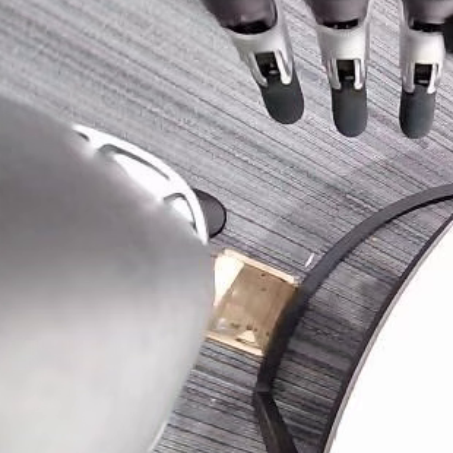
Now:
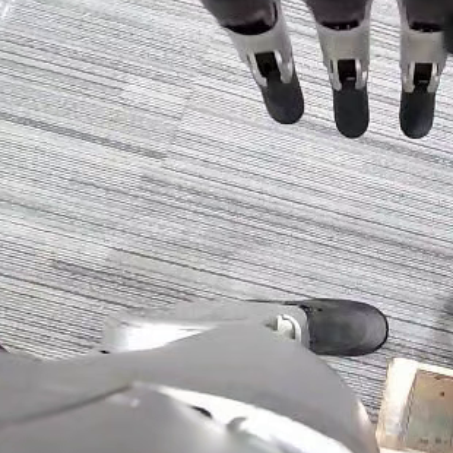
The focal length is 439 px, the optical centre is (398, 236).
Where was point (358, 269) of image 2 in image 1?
[209, 159]
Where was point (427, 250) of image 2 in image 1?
[284, 160]
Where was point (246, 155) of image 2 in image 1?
[113, 10]
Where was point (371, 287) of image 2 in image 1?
[219, 179]
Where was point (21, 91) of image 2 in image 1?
out of view
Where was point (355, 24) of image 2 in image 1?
on the gripper
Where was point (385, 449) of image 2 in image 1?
[195, 327]
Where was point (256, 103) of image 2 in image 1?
out of view
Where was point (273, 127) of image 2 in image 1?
out of view
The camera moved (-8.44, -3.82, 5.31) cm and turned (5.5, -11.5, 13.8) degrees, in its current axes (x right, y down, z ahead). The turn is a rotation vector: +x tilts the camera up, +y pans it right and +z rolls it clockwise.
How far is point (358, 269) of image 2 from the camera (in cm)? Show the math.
Match in image 1: (209, 159)
Lens distortion: small
Corrected for the turn = (209, 159) rotated by (-5.5, 11.5, -13.8) degrees = (300, 239)
Shift in x = 300 − 358 = -58 px
Pixels from centre = 300 − 398 = -98 px
Depth = (focal length × move right − pixels from centre × move ahead) ÷ shift = (439 × (-8.44) − (-98) × 5.31) ÷ (-58) = (-3705.16 − (-520.38)) ÷ (-58) = -3184.78 ÷ (-58) = 54.9 cm
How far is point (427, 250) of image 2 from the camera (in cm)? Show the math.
Match in image 1: (284, 160)
Lens distortion: small
Corrected for the turn = (284, 160) rotated by (-5.5, 11.5, -13.8) degrees = (365, 222)
Shift in x = 365 − 427 = -62 px
Pixels from centre = 365 − 398 = -33 px
Depth = (focal length × move right − pixels from centre × move ahead) ÷ shift = (439 × (-8.44) − (-33) × 5.31) ÷ (-62) = (-3705.16 − (-175.23)) ÷ (-62) = -3529.93 ÷ (-62) = 56.9 cm
